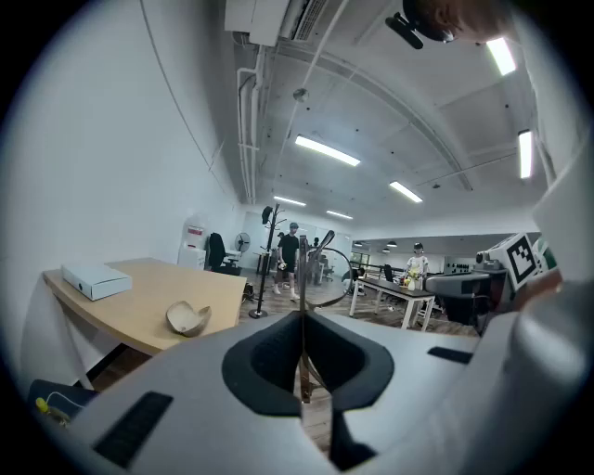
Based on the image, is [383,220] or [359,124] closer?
[359,124]

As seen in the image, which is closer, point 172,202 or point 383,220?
point 172,202

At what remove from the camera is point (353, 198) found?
17.536ft

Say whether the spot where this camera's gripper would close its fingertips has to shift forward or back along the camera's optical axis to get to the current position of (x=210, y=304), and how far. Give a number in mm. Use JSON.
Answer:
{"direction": "forward", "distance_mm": 447}

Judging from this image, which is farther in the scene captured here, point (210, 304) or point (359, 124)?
point (359, 124)

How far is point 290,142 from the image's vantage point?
120.90 inches

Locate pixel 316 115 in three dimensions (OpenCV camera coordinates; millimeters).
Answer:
(336, -2416, 2175)

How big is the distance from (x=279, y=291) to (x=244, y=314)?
1444 millimetres

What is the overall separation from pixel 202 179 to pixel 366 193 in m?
4.939

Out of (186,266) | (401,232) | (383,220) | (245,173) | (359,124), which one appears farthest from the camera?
(383,220)

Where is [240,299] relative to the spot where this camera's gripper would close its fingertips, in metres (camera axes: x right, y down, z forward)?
(-0.334, 0.284, 0.612)

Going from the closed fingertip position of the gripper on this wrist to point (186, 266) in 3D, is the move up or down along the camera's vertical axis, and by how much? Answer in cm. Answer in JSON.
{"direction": "down", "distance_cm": 30.7}

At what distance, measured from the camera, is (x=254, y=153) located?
2.325 m

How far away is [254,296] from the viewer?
268.3 centimetres

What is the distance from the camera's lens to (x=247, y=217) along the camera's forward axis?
5.388 metres

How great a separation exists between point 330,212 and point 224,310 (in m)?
5.606

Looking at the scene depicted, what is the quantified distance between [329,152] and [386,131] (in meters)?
1.412

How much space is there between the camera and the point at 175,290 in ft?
1.868

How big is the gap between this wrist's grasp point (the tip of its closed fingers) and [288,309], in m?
2.576

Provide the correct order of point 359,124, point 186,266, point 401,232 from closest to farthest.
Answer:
1. point 186,266
2. point 359,124
3. point 401,232

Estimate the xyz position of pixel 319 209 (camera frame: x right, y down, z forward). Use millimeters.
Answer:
(897, -1299, 5833)

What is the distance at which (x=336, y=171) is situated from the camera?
3887 mm

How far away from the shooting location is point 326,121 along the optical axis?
89.30 inches

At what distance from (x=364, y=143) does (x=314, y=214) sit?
3480mm

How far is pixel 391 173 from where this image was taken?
322.7cm

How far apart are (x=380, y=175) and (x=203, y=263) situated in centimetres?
467.0

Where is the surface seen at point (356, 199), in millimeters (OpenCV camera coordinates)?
(2362, -1616, 5320)
